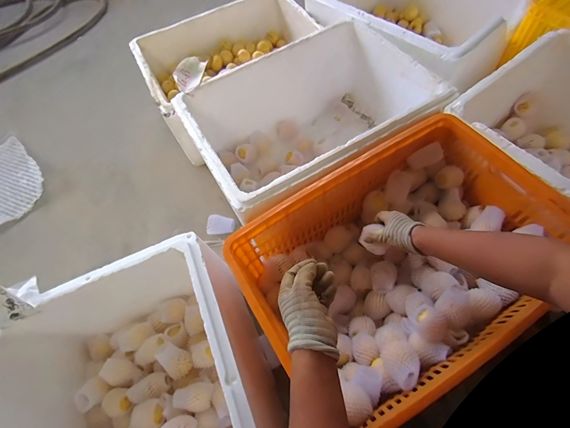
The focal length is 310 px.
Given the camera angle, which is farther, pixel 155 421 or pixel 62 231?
pixel 62 231

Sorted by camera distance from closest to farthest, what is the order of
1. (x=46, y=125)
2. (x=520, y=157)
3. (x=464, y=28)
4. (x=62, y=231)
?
(x=520, y=157) → (x=62, y=231) → (x=464, y=28) → (x=46, y=125)

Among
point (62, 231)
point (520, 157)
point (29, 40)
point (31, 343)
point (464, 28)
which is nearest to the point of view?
point (520, 157)

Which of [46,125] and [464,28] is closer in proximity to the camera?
[464,28]

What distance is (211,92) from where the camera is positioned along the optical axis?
34.77 inches

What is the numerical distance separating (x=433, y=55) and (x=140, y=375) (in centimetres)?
109.0

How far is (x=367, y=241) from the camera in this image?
2.061 feet

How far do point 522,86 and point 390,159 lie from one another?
1.673 ft

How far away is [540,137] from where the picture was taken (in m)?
0.902

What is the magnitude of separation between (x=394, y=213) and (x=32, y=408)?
0.799 m

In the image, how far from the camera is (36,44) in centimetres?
167.1

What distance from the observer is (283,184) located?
2.135 ft

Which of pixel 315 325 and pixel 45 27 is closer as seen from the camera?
pixel 315 325

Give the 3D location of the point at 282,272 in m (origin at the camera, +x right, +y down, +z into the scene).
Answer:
(-0.003, 0.140, 0.726)

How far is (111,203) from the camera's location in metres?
1.118

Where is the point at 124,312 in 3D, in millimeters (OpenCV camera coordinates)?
(-425, 265, 849)

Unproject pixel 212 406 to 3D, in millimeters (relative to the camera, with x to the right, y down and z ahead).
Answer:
(-152, 407, 647)

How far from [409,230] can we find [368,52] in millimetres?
615

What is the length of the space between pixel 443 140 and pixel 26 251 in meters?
1.303

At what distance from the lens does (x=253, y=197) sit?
25.33 inches

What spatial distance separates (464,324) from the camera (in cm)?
53.7

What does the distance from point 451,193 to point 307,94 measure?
0.571 m

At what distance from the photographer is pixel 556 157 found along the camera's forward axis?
83.3 cm
